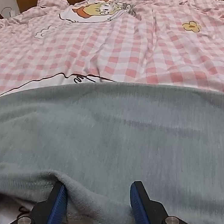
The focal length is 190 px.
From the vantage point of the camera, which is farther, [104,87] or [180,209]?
[104,87]

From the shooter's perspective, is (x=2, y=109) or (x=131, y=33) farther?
(x=131, y=33)

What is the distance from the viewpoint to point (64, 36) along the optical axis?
43.9cm

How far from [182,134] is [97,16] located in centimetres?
54.5

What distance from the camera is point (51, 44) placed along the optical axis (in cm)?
43.0

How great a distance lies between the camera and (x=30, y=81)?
0.35 metres

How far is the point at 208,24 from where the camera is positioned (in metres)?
0.42

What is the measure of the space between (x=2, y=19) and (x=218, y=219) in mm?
1237

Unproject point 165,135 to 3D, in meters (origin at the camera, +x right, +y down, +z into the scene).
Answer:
(0.055, 0.023, 0.184)

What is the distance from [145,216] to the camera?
79 mm

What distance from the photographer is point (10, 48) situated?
470 millimetres

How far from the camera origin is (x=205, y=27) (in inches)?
16.37

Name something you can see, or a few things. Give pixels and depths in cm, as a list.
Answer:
- pants (130, 147): 17.9 cm

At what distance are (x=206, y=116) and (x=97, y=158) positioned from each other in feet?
0.42

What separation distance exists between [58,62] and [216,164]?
0.34 meters

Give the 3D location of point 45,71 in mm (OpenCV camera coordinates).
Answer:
(-135, -87, 361)

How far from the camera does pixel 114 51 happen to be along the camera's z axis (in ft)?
1.14

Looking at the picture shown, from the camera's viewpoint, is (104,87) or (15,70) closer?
(104,87)
